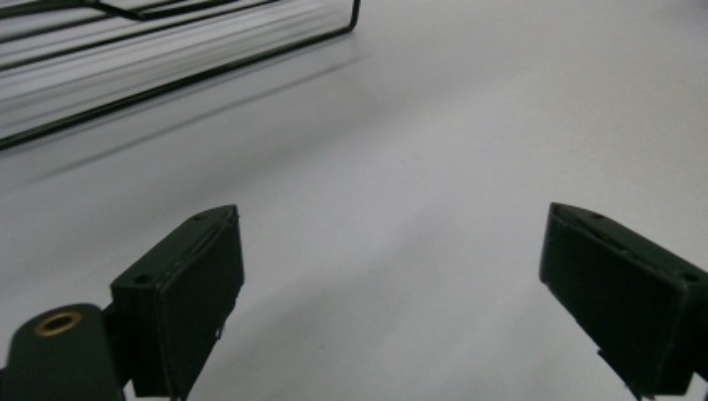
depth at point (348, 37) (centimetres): 22.7
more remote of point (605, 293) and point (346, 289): point (346, 289)
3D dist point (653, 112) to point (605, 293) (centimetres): 20.2
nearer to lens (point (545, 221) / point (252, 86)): point (545, 221)
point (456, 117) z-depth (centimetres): 19.4
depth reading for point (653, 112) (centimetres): 21.4
